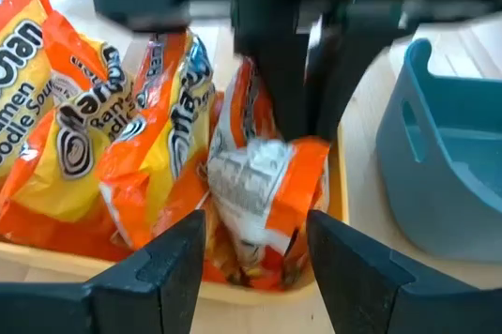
Could the gripper sweep through the whole right half of the photo and hit the orange noodle pack at pixel (x=53, y=218)?
no
Suppose a calibration error shifted a marker from the packet at pixel (x=162, y=138) to the orange noodle pack at pixel (x=53, y=218). In which direction is the shift, left or right?
left
In the picture, is moving to the packet at pixel (x=162, y=138) from the centre a move towards or away from the left edge?
towards
